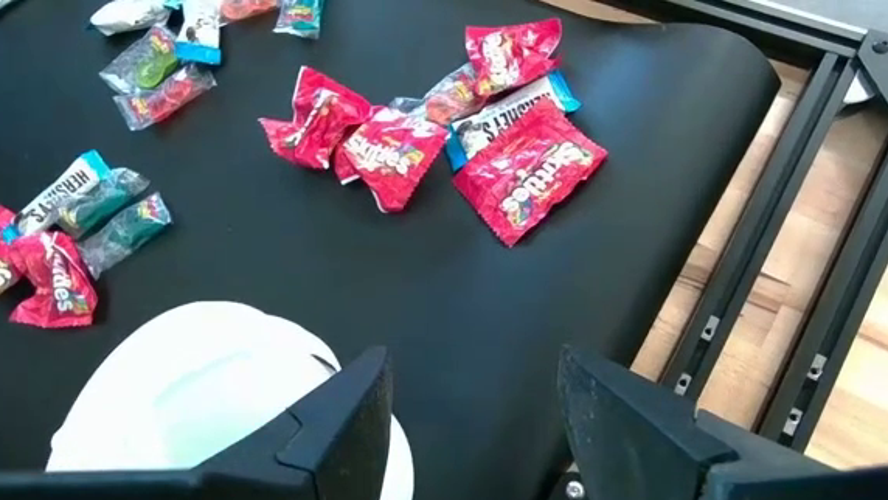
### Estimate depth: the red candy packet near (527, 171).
318 millimetres

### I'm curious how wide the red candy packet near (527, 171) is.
81 millimetres

